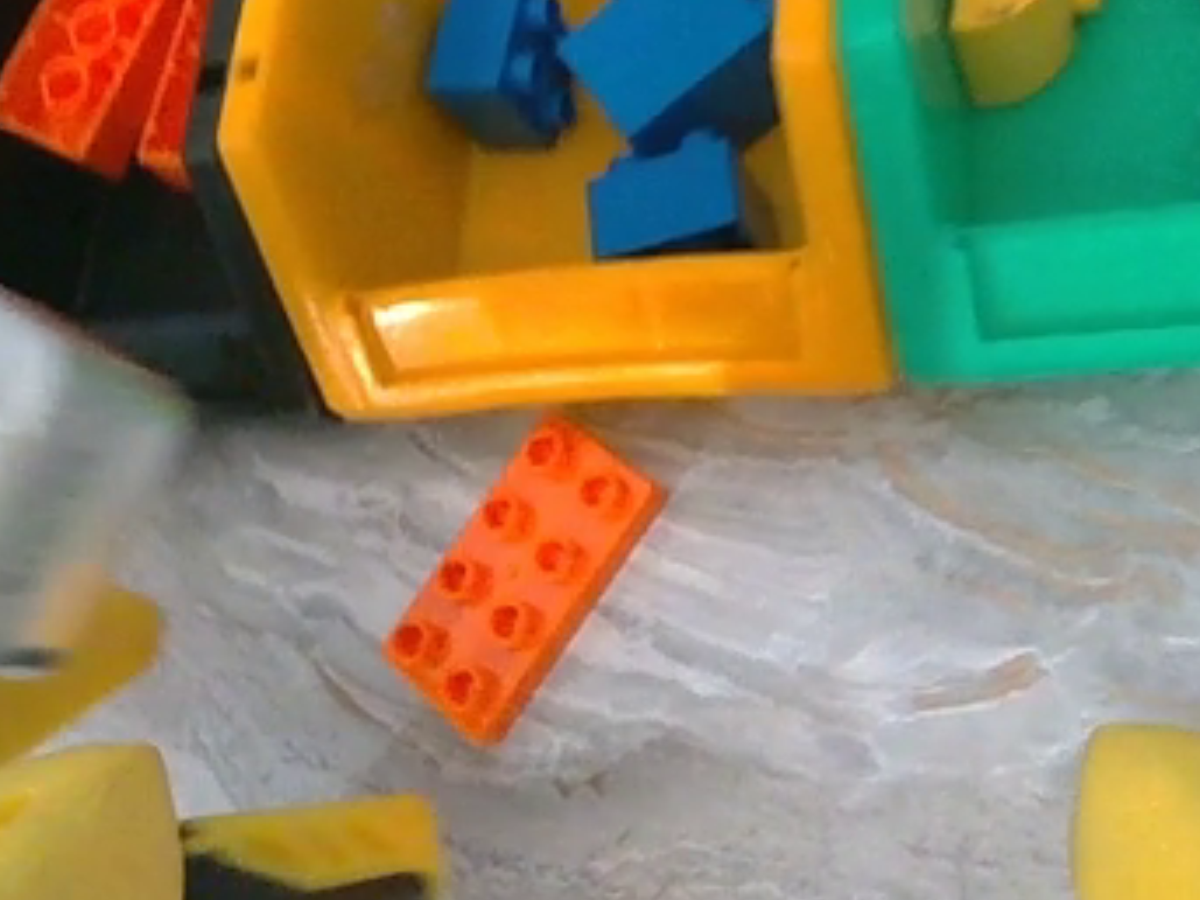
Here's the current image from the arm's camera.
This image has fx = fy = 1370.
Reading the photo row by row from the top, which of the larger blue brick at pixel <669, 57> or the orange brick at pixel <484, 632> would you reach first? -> the larger blue brick
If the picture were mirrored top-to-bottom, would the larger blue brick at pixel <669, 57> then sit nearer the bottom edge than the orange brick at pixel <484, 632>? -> yes
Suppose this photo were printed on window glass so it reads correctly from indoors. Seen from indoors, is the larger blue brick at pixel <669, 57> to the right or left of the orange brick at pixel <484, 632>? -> right
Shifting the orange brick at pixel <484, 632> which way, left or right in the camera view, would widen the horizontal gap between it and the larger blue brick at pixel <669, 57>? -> left
